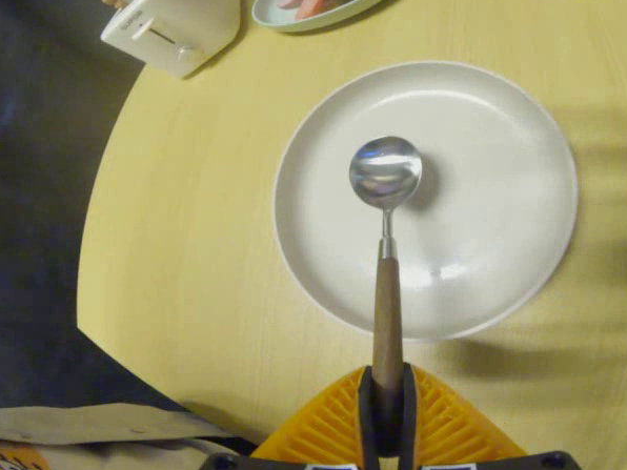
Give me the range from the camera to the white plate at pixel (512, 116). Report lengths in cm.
19.5 centimetres

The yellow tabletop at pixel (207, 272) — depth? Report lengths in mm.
334 millimetres

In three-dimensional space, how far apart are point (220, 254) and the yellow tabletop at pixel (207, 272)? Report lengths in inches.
1.1 inches

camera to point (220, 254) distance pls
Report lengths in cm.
32.7 centimetres

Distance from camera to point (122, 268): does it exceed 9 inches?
yes

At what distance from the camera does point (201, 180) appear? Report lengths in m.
0.365 metres

